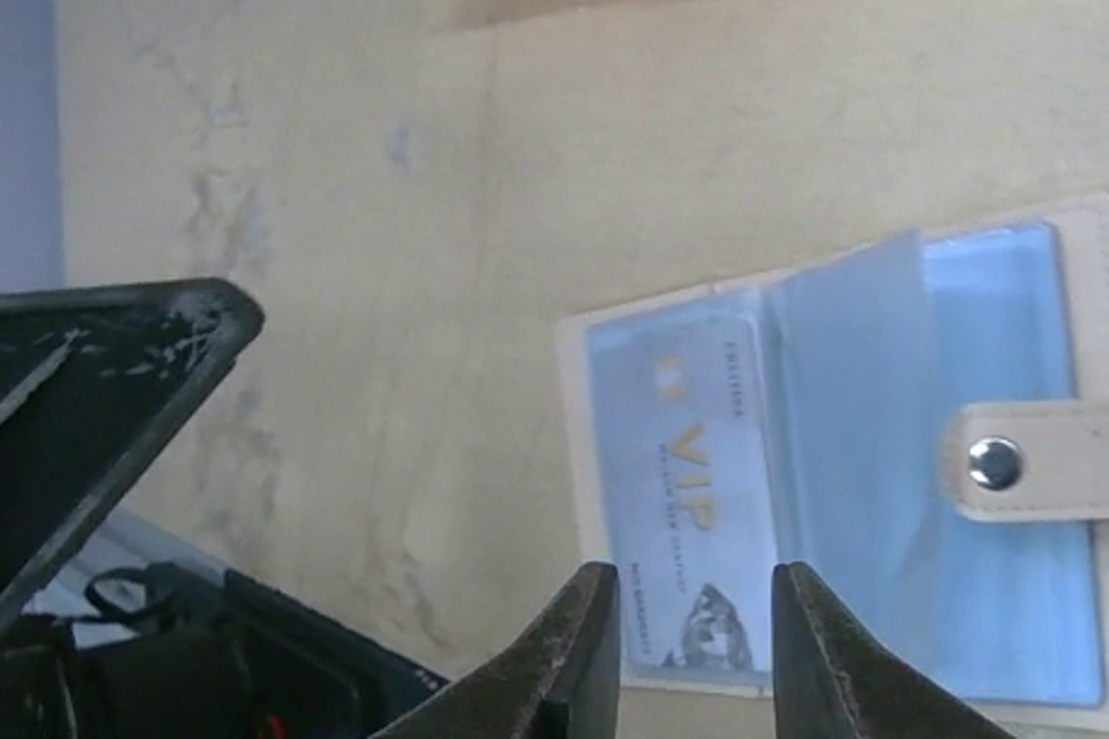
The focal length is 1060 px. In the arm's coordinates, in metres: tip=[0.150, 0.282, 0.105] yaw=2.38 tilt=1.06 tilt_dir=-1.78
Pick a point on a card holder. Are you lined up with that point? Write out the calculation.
Card holder: pixel (869, 416)
Spot straight below the gripper: (1005, 529)
Gap right in the image ≈ -0.031 m
Gap up in the image ≈ 0.023 m
Image right, in the arm's axes = (cos(yaw), sin(yaw)) = (cos(2.38), sin(2.38)) = (-0.724, 0.690)
Image up, in the arm's axes = (-sin(yaw), cos(yaw)) = (-0.690, -0.724)
Move = gap right · image right + gap up · image up = -0.031 · (-0.724, 0.690) + 0.023 · (-0.690, -0.724) = (0.007, -0.038) m
Goal = tip + move = (0.150, 0.282) + (0.007, -0.038) = (0.157, 0.244) m
Length of the move = √(0.007² + (-0.038)²) = 0.039 m
Lined up (within 0.02 m)? 0.039 ≥ 0.02, so no
